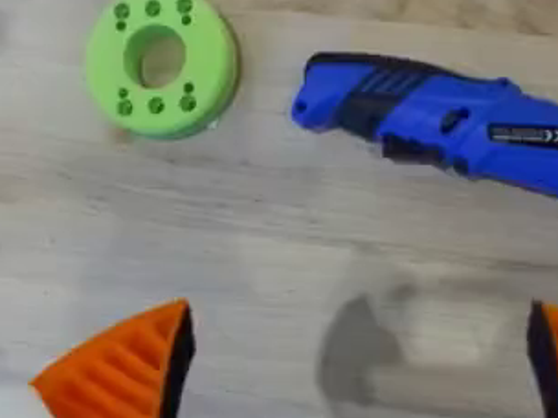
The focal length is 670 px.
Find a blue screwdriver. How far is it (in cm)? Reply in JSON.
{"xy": [485, 129], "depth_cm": 34.7}
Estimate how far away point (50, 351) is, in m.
0.418
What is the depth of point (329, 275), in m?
0.398
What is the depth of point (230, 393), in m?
0.405
